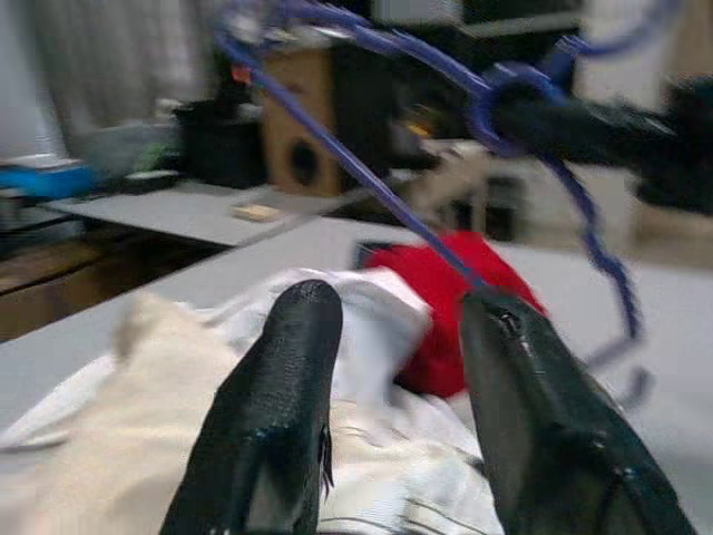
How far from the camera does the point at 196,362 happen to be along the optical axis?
0.300m

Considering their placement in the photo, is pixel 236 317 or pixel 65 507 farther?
pixel 236 317

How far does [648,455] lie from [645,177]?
203 millimetres

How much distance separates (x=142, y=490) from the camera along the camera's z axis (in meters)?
0.210

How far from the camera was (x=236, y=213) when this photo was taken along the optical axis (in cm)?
93.7

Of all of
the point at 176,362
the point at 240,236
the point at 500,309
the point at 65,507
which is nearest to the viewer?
the point at 500,309

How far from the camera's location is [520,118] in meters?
0.234

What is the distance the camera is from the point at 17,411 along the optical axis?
40.8cm

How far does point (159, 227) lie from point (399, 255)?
0.614 meters

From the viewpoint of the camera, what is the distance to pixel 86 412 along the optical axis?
0.848ft

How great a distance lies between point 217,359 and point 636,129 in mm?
279

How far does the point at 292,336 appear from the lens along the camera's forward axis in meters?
0.076

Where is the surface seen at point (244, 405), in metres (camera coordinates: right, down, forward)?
(-0.015, 0.018, 0.062)

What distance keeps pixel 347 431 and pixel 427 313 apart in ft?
0.485

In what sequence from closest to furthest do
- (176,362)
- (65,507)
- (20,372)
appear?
(65,507) → (176,362) → (20,372)

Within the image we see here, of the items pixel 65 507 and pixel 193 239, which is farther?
pixel 193 239

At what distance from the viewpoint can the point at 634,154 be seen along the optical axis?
217 mm

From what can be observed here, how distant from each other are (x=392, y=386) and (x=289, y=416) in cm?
31.2

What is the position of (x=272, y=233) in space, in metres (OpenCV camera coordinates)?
(-0.158, -0.068, 0.845)

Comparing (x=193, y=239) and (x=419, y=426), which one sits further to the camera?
(x=193, y=239)

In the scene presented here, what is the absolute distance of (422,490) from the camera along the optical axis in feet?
0.660

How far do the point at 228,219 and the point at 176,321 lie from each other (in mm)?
621

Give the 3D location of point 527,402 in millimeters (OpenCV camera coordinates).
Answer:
(25, 19, 65)
